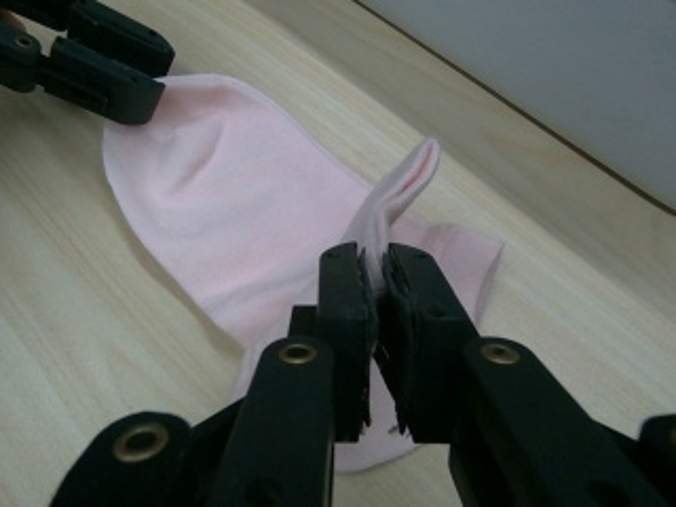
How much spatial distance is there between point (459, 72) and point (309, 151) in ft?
0.29

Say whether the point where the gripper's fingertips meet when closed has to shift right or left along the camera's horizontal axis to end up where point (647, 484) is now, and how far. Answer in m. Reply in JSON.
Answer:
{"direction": "right", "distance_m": 0.023}

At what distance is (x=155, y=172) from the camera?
19.7 centimetres

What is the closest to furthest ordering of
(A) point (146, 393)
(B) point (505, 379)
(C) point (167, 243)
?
(B) point (505, 379) < (A) point (146, 393) < (C) point (167, 243)

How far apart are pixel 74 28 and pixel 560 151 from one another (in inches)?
8.38

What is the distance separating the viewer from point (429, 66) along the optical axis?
22.8 cm

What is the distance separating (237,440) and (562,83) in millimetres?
190

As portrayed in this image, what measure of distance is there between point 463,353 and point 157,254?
0.475 feet

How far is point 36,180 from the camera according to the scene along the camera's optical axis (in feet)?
0.66

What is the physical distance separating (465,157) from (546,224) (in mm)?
45

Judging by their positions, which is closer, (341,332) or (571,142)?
(341,332)

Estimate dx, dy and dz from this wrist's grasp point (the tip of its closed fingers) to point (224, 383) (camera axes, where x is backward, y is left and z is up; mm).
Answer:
(-50, 48, -40)

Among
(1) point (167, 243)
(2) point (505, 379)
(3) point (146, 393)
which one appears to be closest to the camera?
(2) point (505, 379)

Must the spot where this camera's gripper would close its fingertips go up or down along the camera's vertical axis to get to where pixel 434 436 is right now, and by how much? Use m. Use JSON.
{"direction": "down", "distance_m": 0.024}

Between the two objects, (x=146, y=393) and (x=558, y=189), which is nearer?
(x=146, y=393)

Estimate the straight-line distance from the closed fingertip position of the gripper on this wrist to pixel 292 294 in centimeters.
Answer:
6.6

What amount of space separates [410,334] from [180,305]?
4.89 inches

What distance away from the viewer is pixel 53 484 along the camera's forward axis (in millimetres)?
149

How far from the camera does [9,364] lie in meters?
0.17

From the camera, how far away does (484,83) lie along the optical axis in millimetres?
219

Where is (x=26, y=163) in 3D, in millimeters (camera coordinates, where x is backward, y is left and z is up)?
(-205, 141, 41)

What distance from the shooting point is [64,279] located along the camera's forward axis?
0.18 m

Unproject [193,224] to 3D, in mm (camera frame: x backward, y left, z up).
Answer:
(-186, 59, 12)

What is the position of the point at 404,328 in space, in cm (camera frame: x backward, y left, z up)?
(-7.8, -1.1, -1.3)

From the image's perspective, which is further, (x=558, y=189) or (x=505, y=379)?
(x=558, y=189)

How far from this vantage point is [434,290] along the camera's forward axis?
0.260ft

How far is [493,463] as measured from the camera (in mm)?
63
